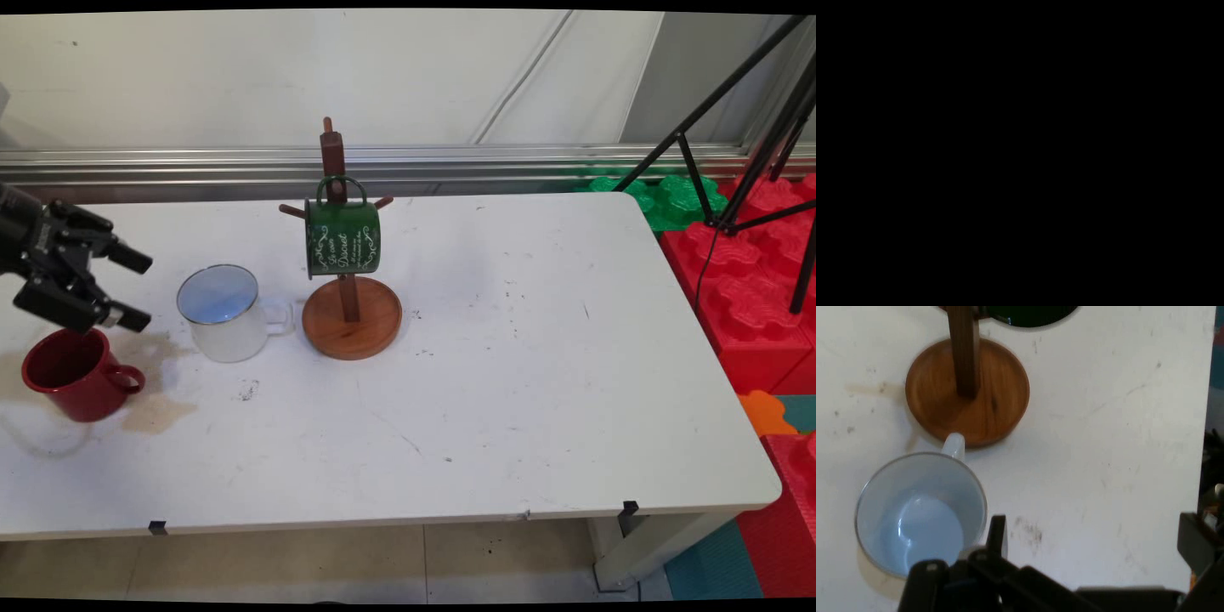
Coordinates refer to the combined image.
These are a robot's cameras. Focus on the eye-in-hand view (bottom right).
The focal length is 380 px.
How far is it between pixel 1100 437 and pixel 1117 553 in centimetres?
13.9

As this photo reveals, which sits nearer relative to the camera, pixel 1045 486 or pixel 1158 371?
pixel 1045 486

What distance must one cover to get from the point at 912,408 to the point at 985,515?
0.188 metres

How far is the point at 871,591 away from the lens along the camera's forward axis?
386 mm

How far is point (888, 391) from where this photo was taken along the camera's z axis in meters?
0.480

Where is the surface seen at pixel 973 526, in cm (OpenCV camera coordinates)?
(-4.8, 6.8, 38.9)

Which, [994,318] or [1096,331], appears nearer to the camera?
[994,318]

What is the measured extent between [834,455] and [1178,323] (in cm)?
48.6

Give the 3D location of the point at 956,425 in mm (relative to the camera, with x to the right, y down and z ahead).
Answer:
(-76, -40, 457)

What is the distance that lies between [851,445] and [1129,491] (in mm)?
325

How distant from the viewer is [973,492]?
0.359 metres

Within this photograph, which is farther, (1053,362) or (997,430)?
(1053,362)

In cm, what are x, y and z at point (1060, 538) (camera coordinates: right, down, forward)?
(4.4, 8.6, 42.0)

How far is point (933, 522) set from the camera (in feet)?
1.350

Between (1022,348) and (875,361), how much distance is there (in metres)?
0.191

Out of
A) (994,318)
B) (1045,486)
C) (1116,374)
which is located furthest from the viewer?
(1116,374)

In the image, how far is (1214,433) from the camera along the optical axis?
36.20 inches

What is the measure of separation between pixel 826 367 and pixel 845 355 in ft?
0.086

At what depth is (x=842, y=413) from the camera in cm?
46.3

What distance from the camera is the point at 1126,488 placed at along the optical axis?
1.470ft

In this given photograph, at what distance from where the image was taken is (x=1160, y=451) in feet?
1.544

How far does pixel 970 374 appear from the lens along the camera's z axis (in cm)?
42.0

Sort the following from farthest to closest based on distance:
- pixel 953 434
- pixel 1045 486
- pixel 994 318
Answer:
1. pixel 1045 486
2. pixel 953 434
3. pixel 994 318
